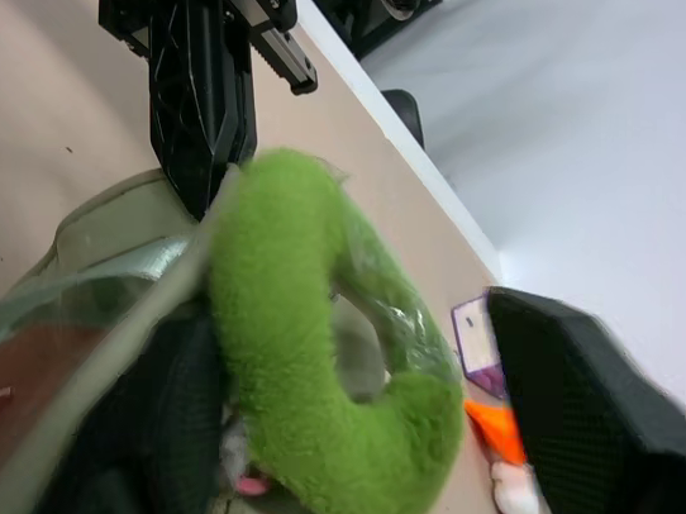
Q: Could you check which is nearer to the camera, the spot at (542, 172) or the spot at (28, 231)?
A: the spot at (28, 231)
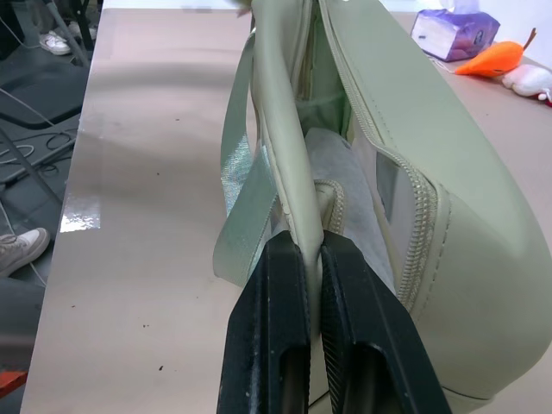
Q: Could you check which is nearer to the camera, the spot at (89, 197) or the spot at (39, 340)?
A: the spot at (39, 340)
